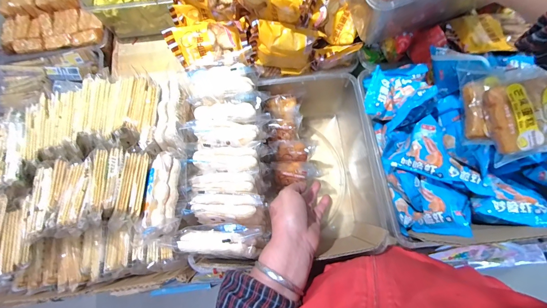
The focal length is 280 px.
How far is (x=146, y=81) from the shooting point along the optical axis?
401 mm

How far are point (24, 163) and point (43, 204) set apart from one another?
0.212ft

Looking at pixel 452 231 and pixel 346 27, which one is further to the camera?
pixel 346 27

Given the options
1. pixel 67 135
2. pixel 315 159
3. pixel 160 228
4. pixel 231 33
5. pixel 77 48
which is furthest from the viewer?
pixel 77 48

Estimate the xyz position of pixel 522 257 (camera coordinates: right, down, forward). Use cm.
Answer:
(62.2, 25.8, 71.2)

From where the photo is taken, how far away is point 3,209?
0.378 m

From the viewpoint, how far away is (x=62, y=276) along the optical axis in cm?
41.4

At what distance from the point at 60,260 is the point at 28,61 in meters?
0.585

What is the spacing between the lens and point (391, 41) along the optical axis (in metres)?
0.468

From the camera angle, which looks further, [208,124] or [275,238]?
[208,124]

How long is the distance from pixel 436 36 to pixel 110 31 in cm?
77.4

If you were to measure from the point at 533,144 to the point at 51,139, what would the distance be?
578mm

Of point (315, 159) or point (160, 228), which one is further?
point (315, 159)

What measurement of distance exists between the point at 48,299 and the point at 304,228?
0.367m

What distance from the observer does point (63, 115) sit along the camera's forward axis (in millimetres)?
396

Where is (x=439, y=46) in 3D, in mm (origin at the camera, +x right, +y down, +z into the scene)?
(251, -161, 429)

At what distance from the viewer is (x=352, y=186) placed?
1.864 feet

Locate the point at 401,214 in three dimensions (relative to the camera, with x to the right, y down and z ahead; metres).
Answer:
(0.187, 0.088, 0.414)

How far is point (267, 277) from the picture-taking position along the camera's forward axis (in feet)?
1.109

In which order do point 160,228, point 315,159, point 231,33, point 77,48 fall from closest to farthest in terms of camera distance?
point 160,228
point 231,33
point 315,159
point 77,48

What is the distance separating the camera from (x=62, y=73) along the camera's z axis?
0.703m

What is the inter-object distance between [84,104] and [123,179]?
5.11 inches

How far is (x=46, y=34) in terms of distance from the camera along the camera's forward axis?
2.438ft
